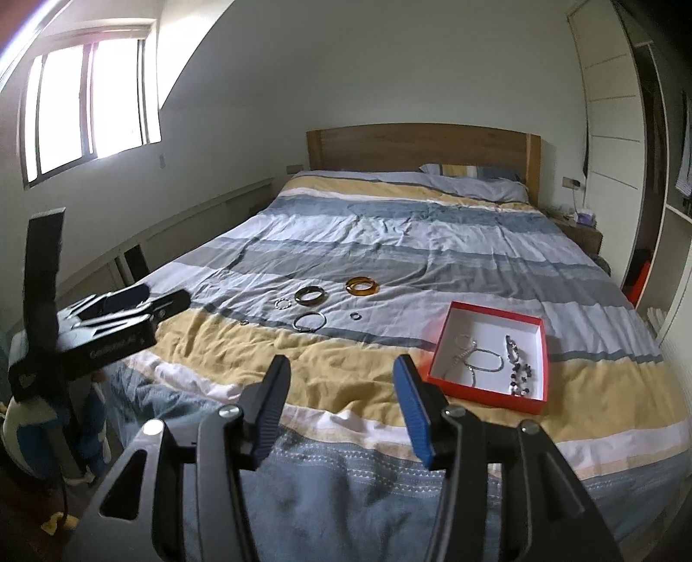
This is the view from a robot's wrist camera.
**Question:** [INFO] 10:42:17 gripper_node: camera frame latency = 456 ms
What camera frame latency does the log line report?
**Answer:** The log line reports a camera frame latency of 456 ms.

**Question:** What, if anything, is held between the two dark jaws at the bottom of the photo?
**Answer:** Nothing is held between them; the jaws are open and empty.

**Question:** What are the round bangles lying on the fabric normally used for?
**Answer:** They are normally worn around the wrist as jewellery.

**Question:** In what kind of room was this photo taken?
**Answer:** It was taken in a bedroom.

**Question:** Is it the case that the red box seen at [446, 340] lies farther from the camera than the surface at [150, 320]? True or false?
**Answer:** True.

